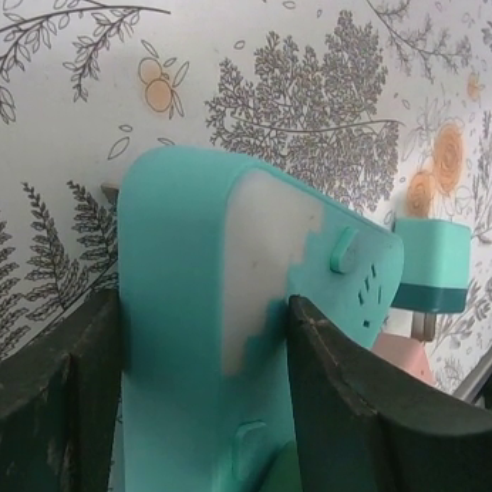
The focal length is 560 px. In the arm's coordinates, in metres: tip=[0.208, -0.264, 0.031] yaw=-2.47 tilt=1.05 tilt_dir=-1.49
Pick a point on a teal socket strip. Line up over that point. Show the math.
Teal socket strip: pixel (186, 360)
Going straight down, the gripper lands at: (201, 304)
Offset right in the image ≈ -0.016 m
Offset up in the image ≈ -0.010 m
Image right, in the arm's axes = (cos(yaw), sin(yaw)) = (cos(-2.47), sin(-2.47)) = (-0.783, -0.622)
Image up, in the arm's axes = (-sin(yaw), cos(yaw)) = (0.622, -0.783)
Move = offset right × image right + offset up × image up = -0.016 × (-0.783, -0.622) + (-0.010) × (0.622, -0.783) = (0.006, 0.018) m
Target = tip + move = (0.208, -0.264) + (0.006, 0.018) = (0.214, -0.246) m
Length of the move = √(0.006² + 0.018²) = 0.019 m
Lined up before moving (within 0.02 m)? 0.019 < 0.02, so yes
